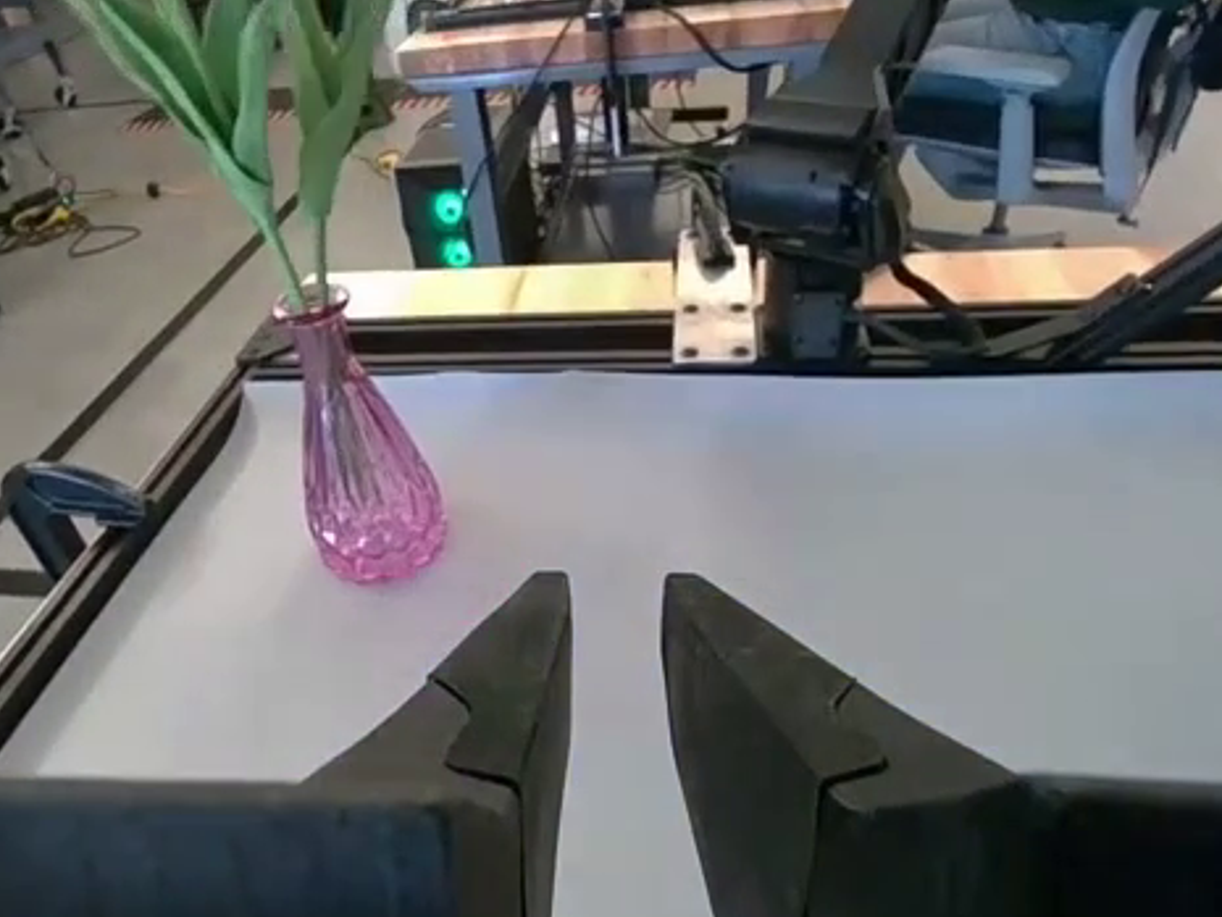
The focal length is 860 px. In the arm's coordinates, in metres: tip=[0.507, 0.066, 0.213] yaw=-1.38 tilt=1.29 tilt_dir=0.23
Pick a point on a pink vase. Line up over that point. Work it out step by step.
Pink vase: at (369, 484)
Where the gripper would land: below the image
Gap right in the image ≈ -0.116 m
Gap up in the image ≈ 0.247 m
Image right, in the arm's axes = (cos(yaw), sin(yaw)) = (cos(-1.38), sin(-1.38)) = (0.190, -0.982)
Image up, in the arm's axes = (-sin(yaw), cos(yaw)) = (0.982, 0.190)
Move = gap right × image right + gap up × image up = -0.116 × (0.190, -0.982) + 0.247 × (0.982, 0.190) = (0.221, 0.161) m
New position = tip + move = (0.507, 0.066) + (0.221, 0.161) = (0.728, 0.227) m
Distance to move = √(0.221² + 0.161²) = 0.273 m
Lined up to begin with (within 0.02 m)? 0.273 ≥ 0.02, so no
